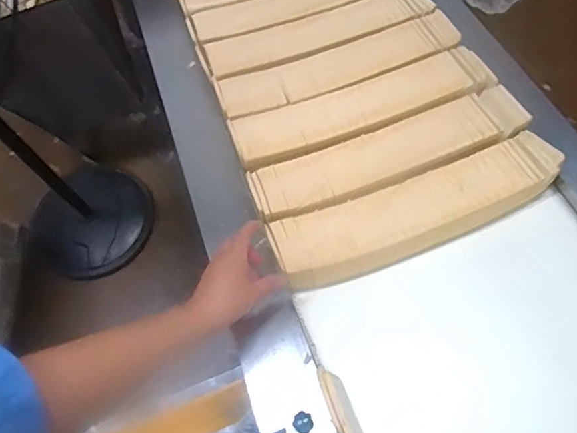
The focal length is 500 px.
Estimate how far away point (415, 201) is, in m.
0.615
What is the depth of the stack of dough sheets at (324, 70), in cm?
76.6
